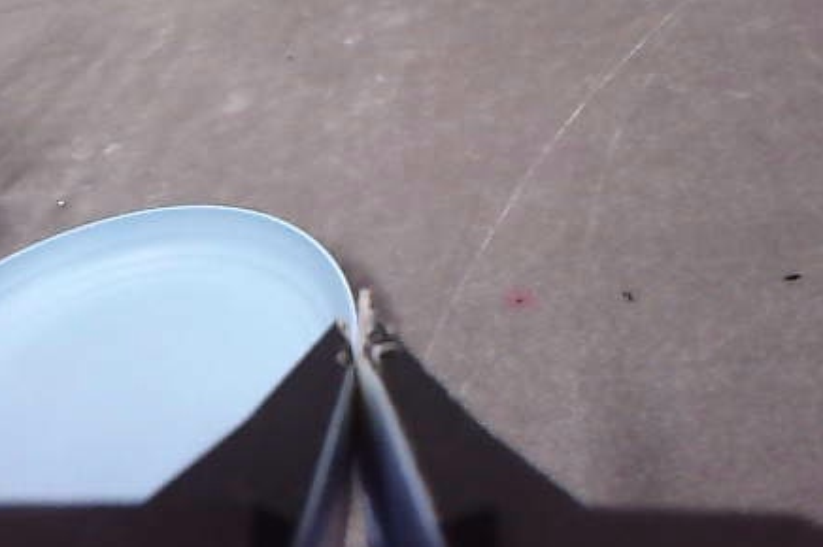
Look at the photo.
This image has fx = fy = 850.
Q: Say how far the tool tip is from the plate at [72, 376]. No need to be exact. Say it as you would aloud.
A: two hundred twenty-one millimetres
